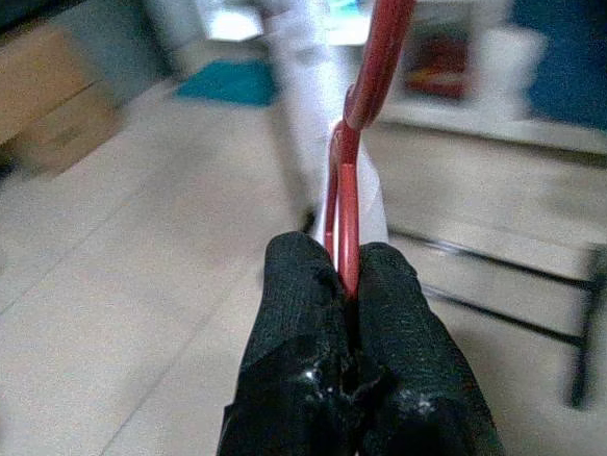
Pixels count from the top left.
the spot at pixel 6,312 vs the spot at pixel 474,311, which is further away

Looks like the spot at pixel 6,312.

distance from camera to the spot at pixel 205,347?

Roughly 0.934 meters.

Need to know the nearer one: the spot at pixel 15,302 or the spot at pixel 463,306.

The spot at pixel 463,306, by the look of it.

Okay, the spot at pixel 535,391 versus the spot at pixel 325,22: which one's closer to the camera?

Pretty sure it's the spot at pixel 325,22.

If you measured straight from the spot at pixel 15,302 to the spot at pixel 474,311 with a ruler, what would you get?

~1.150 meters

